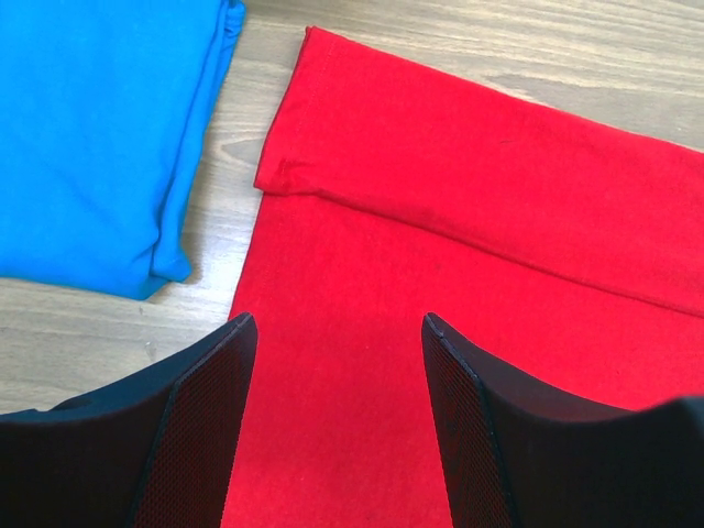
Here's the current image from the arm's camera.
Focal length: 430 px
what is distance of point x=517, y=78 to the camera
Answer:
29.6 cm
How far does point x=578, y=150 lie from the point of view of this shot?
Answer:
28.9 cm
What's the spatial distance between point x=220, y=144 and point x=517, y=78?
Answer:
20.6 cm
